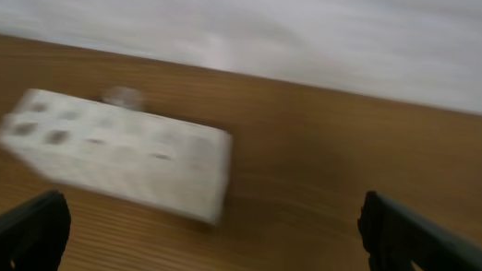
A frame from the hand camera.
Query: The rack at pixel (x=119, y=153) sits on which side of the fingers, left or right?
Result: Left.
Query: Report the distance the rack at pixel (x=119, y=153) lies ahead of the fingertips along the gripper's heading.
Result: 11.1 centimeters.
